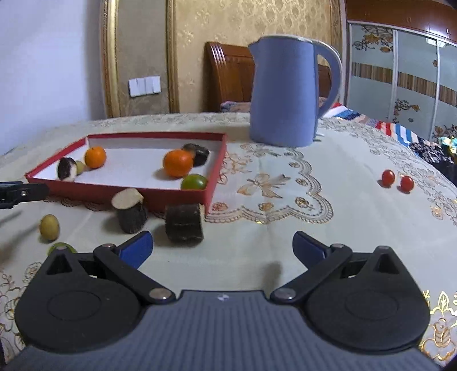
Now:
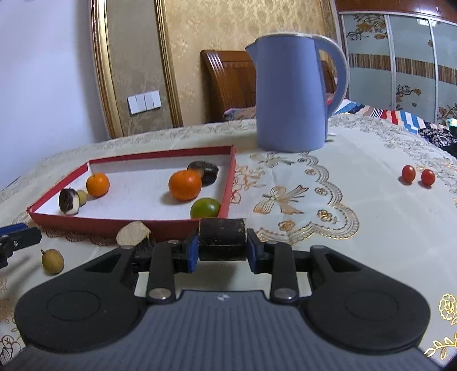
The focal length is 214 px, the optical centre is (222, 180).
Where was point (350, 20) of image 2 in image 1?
[357, 30]
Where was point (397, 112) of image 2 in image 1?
[392, 124]
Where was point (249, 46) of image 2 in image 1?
[252, 44]
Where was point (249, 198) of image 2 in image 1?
[235, 181]
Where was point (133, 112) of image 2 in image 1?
[132, 95]
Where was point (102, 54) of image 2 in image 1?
[109, 36]
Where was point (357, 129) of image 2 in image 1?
[346, 133]
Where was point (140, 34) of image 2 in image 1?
[148, 20]
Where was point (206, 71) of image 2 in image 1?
[208, 63]
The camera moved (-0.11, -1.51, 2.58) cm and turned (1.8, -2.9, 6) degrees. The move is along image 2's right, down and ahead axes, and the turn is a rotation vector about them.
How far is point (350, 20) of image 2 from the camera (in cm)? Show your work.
Match in image 1: (357, 30)
Lens distortion: too large to triangulate
Estimated depth ≈ 218.9 cm
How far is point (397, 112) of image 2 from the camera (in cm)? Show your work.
Match in image 1: (392, 124)
Lens distortion: too large to triangulate
Estimated depth ≈ 149.0 cm
